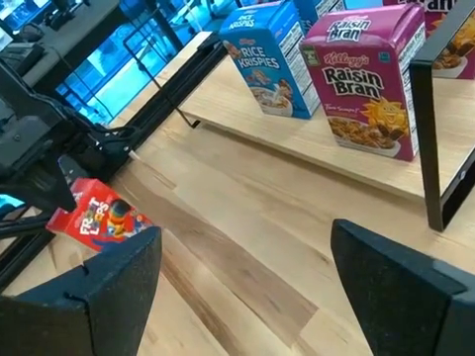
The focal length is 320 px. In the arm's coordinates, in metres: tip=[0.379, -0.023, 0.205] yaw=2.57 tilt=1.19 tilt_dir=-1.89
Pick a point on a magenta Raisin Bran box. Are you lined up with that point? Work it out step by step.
Magenta Raisin Bran box: at (459, 63)
Spot straight below the gripper: below the picture
Error right in the picture ≈ 0.154 m
Error up in the picture ≈ 0.208 m
Picture right, in the arm's axes = (cos(yaw), sin(yaw)) = (cos(2.57), sin(2.57)) = (-0.841, 0.541)
Picture up, in the arm's axes = (-sin(yaw), cos(yaw)) = (-0.541, -0.841)
Move = error right × picture right + error up × picture up = 0.154 × (-0.841, 0.541) + 0.208 × (-0.541, -0.841) = (-0.242, -0.092) m
New position = tip + move = (0.379, -0.023) + (-0.242, -0.092) = (0.137, -0.115) m
Distance to move = √((-0.242)² + (-0.092)²) = 0.259 m
Lined up (within 0.02 m)? 0.259 ≥ 0.02, so no
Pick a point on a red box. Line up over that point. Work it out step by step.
Red box: at (103, 222)
Spot straight below the gripper: below the picture
Error right in the picture ≈ -0.250 m
Error up in the picture ≈ 0.174 m
Picture right, in the arm's axes = (cos(yaw), sin(yaw)) = (cos(2.57), sin(2.57)) = (-0.841, 0.541)
Picture up, in the arm's axes = (-sin(yaw), cos(yaw)) = (-0.541, -0.841)
Move = error right × picture right + error up × picture up = -0.250 × (-0.841, 0.541) + 0.174 × (-0.541, -0.841) = (0.116, -0.282) m
New position = tip + move = (0.379, -0.023) + (0.116, -0.282) = (0.495, -0.305) m
Distance to move = √(0.116² + (-0.282)²) = 0.305 m
Lined up before moving (within 0.02 m)? 0.305 ≥ 0.02, so no
